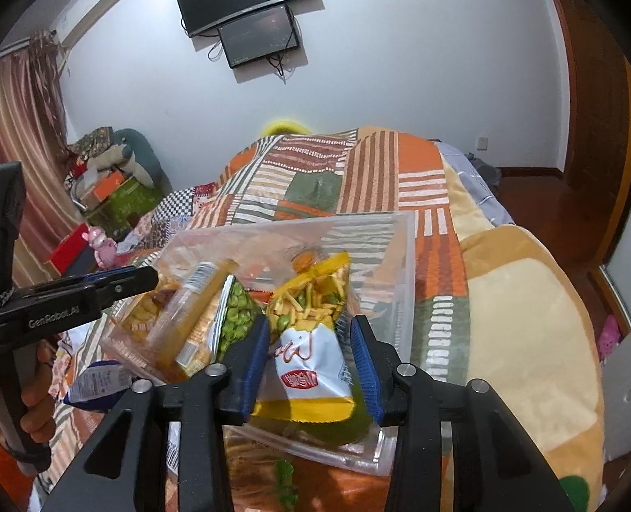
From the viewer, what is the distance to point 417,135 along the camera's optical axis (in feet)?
4.324

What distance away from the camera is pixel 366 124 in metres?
1.305

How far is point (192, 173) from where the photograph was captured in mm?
1523

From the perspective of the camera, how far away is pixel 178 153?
4.654 ft

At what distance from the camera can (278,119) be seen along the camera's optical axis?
1.306 m

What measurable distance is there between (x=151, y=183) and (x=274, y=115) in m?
0.917

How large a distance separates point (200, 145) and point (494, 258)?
166.8 centimetres

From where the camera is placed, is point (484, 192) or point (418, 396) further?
point (484, 192)

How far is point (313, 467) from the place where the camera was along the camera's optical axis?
12.2 centimetres

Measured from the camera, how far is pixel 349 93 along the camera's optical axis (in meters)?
1.183

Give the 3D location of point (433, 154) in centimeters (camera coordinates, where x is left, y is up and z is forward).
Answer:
(-26.3, 22.7, 48.4)

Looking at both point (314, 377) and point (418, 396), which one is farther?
point (314, 377)

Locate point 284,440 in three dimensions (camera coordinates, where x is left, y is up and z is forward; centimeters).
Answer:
(1.3, -8.0, 8.8)

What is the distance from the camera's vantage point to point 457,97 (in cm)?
110.7

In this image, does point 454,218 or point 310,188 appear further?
point 310,188

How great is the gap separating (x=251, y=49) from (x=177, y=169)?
3.141 feet

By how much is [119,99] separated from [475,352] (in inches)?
82.93
